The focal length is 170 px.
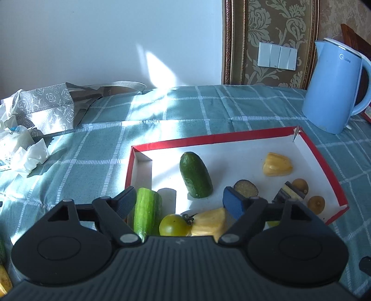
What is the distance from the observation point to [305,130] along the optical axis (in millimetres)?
330

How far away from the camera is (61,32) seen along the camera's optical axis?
1.435 ft

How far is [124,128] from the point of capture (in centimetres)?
35.9

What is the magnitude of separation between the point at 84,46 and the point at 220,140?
60.7cm

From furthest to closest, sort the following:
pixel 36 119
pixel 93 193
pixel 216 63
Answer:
pixel 216 63 > pixel 36 119 > pixel 93 193

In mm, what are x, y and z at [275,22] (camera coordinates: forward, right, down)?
(404, 324, -421)

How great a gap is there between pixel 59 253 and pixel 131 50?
2.137 feet

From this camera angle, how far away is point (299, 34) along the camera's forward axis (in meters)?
0.419

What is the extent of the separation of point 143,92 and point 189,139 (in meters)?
0.287

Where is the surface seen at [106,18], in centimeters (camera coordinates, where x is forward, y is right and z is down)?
(44.1, -26.0, -45.4)

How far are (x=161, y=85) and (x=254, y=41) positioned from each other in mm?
389

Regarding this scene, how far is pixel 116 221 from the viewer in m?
0.071

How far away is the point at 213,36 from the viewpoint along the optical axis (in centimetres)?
50.0

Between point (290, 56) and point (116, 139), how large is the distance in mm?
643

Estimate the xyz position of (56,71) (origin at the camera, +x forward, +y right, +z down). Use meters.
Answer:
(0.544, -0.528, -0.324)

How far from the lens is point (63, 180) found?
0.853ft

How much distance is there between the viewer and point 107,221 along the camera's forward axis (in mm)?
71

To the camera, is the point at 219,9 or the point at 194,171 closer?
the point at 194,171

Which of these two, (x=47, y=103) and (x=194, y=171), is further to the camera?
(x=47, y=103)

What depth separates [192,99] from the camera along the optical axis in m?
0.437

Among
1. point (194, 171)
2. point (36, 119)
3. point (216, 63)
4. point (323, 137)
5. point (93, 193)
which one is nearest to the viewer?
point (194, 171)

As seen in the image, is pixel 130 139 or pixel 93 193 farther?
pixel 130 139

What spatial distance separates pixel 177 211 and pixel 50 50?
761 millimetres
